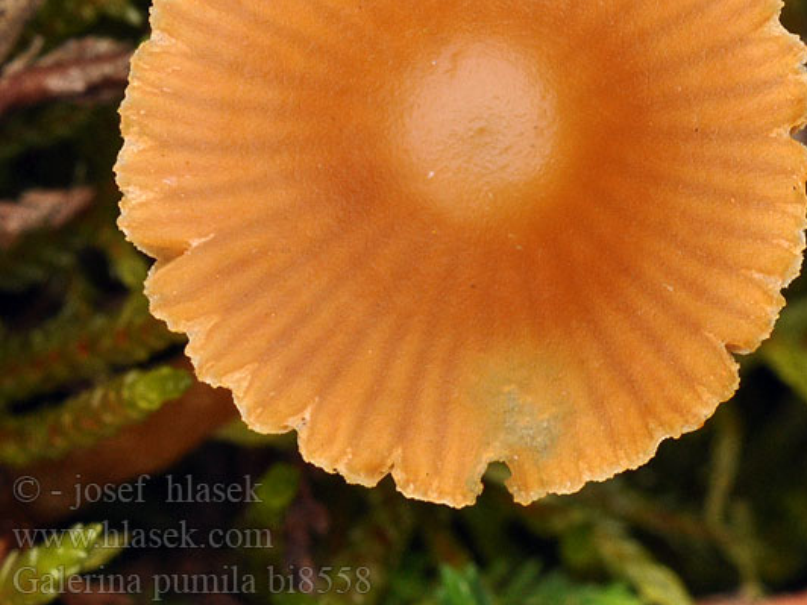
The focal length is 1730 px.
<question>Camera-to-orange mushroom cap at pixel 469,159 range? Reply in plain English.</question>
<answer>The orange mushroom cap at pixel 469,159 sits 4.9cm from the camera.</answer>
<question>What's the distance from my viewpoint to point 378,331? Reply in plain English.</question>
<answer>The distance between the camera and point 378,331 comes out to 4.9cm.</answer>
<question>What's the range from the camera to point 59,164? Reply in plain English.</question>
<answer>The distance from the camera to point 59,164 is 6.6cm.</answer>
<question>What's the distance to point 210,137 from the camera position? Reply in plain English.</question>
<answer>From the lens, point 210,137 is about 4.9cm away.</answer>
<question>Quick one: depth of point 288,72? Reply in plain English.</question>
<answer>The distance between the lens and point 288,72 is 4.9cm.</answer>
